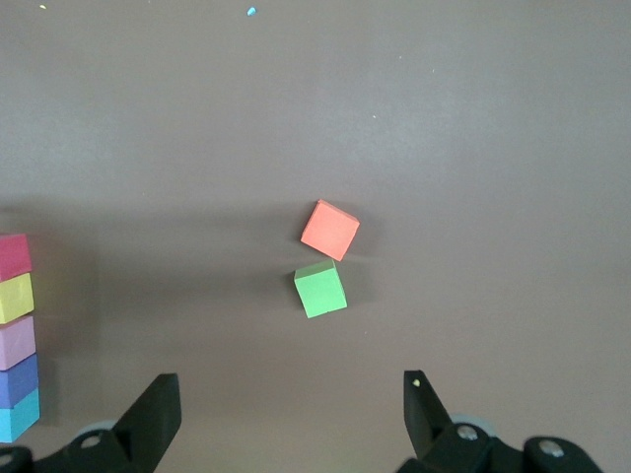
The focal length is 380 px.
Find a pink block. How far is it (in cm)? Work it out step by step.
Position in the image: (14, 246)
Edge pixels: (14, 235), (16, 276)
Apparent size = √((16 - 14)² + (276 - 235)²) = 41 px
True size ≈ 6.2 cm
Distance from the camera = focal length · true size / apparent size = 380 · 6.2 / 41 = 57.5 cm
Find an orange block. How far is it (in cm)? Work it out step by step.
Position in the image: (329, 232)
Edge pixels: (309, 220), (351, 240)
Apparent size = √((351 - 309)² + (240 - 220)²) = 47 px
True size ≈ 6.2 cm
Distance from the camera = focal length · true size / apparent size = 380 · 6.2 / 47 = 50.1 cm
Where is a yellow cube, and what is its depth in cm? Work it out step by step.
Position in the image: (16, 291)
Edge pixels: (12, 278), (17, 318)
Apparent size = √((17 - 12)² + (318 - 278)²) = 40 px
True size ≈ 6.2 cm
Distance from the camera = focal length · true size / apparent size = 380 · 6.2 / 40 = 58.9 cm
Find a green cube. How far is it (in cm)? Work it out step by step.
Position in the image: (318, 285)
Edge pixels: (300, 295), (340, 282)
Apparent size = √((340 - 300)² + (295 - 282)²) = 42 px
True size ≈ 5.9 cm
Distance from the camera = focal length · true size / apparent size = 380 · 5.9 / 42 = 53.4 cm
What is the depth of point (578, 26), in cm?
51.4
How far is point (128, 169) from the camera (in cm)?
56.3
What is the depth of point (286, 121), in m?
0.545
